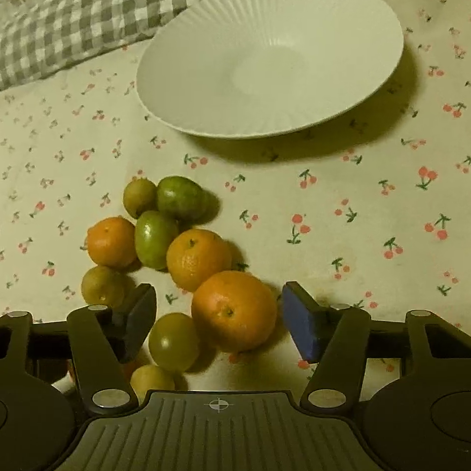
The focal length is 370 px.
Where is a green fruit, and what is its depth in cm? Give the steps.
Position in the image: (155, 230)
Edge pixels: (144, 264), (162, 214)
Span in the image = √((162 − 144)² + (264 − 214)²) = 53 px
True span ≈ 3.3 cm
Distance = focal length × true span ÷ span in the image = 370 × 3.3 ÷ 53 = 23.0 cm
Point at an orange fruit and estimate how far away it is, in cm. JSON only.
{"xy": [234, 309], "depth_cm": 16.4}
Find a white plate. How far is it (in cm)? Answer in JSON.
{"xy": [275, 55], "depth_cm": 29.7}
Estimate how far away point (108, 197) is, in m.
0.27
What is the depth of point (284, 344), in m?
0.17
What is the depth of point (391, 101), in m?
0.24
